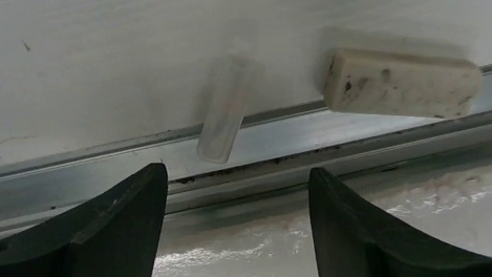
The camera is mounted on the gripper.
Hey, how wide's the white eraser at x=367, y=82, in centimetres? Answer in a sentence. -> Edge to edge, the white eraser at x=367, y=82 spans 2.1 centimetres.
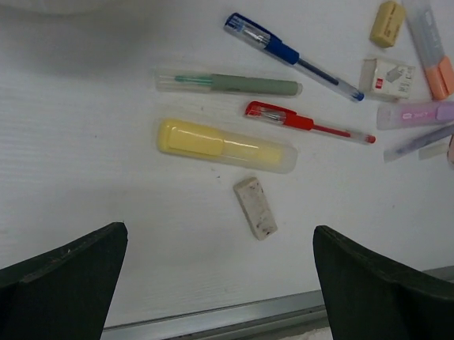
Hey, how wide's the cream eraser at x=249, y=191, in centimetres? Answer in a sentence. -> Edge to edge, the cream eraser at x=249, y=191 spans 2.2 centimetres.
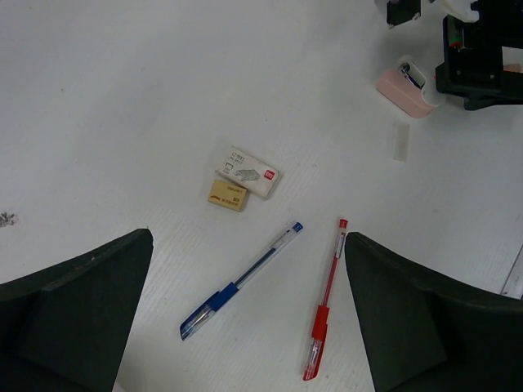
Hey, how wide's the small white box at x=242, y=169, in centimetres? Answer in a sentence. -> Edge to edge, the small white box at x=242, y=169 spans 2.9 centimetres.
